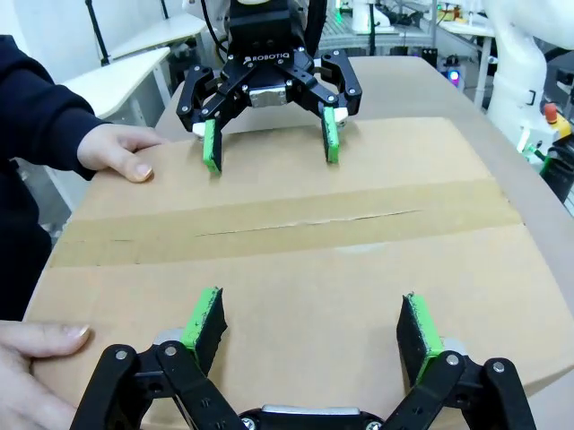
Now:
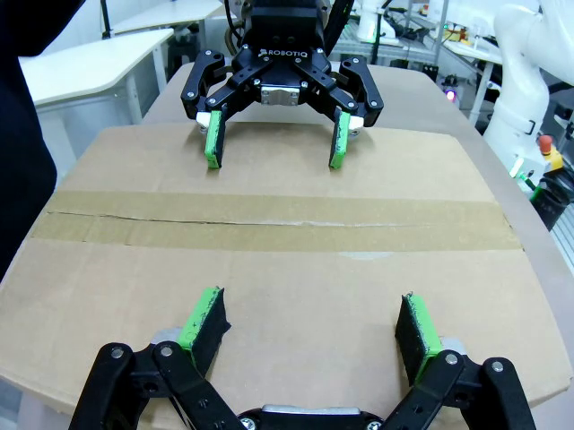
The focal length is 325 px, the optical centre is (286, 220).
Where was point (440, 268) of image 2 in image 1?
[437, 252]
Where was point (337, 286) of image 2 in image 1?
[334, 280]
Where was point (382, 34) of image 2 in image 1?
[376, 24]
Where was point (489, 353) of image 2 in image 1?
[493, 333]
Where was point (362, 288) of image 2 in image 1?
[359, 280]
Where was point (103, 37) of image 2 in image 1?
[102, 64]
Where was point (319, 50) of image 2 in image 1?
[300, 49]
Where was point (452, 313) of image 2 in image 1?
[452, 296]
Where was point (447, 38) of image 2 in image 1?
[442, 19]
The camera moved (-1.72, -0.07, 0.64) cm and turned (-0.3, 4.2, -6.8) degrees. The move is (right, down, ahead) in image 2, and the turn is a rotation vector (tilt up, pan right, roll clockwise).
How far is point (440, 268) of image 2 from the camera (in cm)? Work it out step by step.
In image 1: (437, 252)
Lens distortion: too large to triangulate
Estimated depth ≈ 17.0 cm
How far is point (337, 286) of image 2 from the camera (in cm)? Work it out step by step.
In image 1: (334, 280)
Lens distortion: small
Without the rotation = (334, 280) rotated by (0.3, -4.2, 6.8) degrees = (303, 282)
Shift in x = 303 - 337 = -34 px
Pixels from centre = 303 - 286 = 17 px
Depth = (focal length · move right - pixels from centre · move ahead) / shift = (325 · (-1.72) - 17 · 0.64) / (-34) = (-559 - 10.88) / (-34) = -569.88 / (-34) = 16.8 cm
